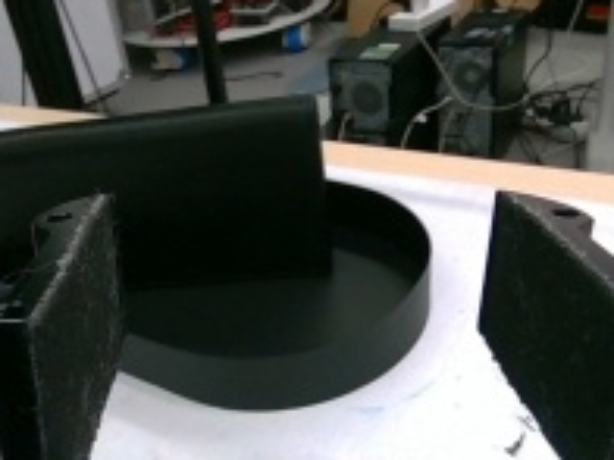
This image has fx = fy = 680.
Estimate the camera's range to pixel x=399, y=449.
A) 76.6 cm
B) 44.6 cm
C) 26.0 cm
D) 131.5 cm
C
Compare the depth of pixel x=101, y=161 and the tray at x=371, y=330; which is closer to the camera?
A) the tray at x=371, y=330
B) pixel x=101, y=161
A
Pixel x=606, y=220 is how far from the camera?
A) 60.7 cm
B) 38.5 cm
B
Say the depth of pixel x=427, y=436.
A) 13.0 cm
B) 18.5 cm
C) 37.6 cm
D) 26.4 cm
D
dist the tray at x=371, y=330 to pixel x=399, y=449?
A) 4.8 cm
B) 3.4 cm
A
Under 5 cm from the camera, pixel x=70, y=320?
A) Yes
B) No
B
